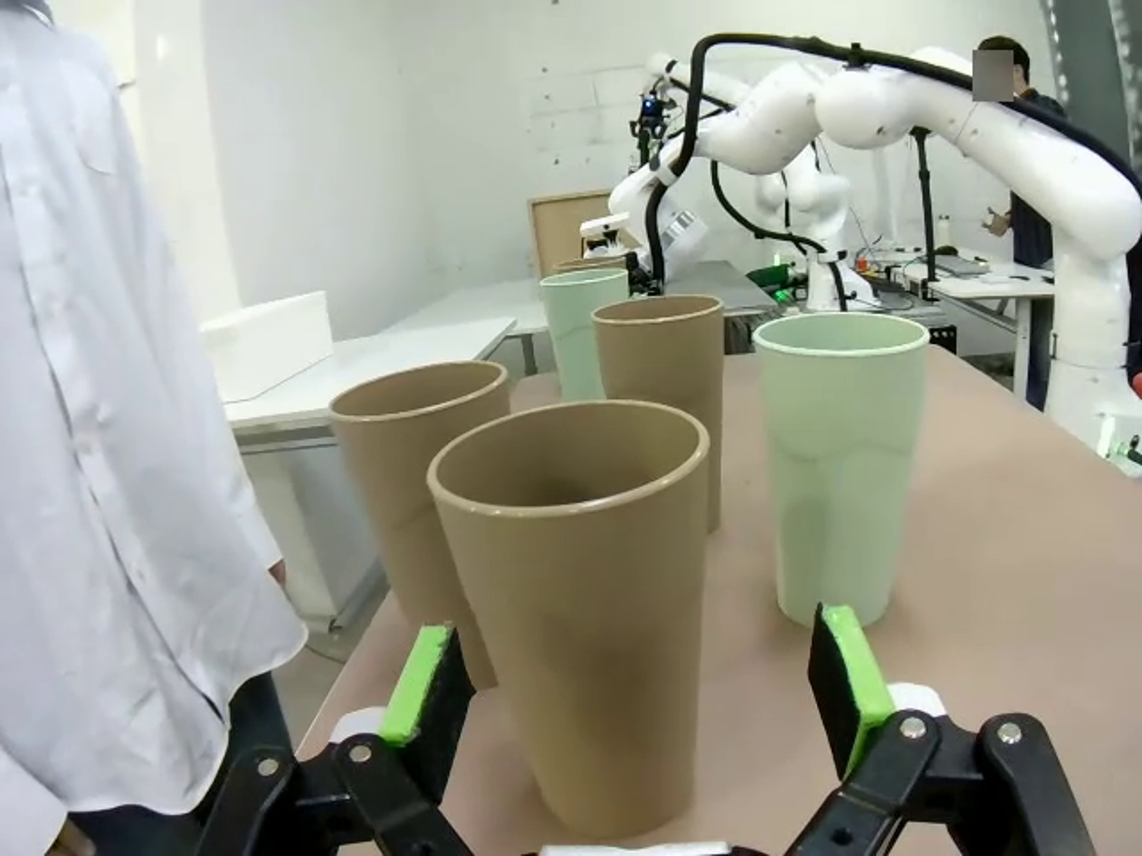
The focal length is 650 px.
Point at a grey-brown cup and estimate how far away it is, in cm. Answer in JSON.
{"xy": [609, 601], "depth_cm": 17.3}
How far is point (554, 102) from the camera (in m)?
3.12
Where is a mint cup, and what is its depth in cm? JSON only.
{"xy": [843, 373], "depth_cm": 26.1}
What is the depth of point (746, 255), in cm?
306.8
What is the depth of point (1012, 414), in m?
0.56
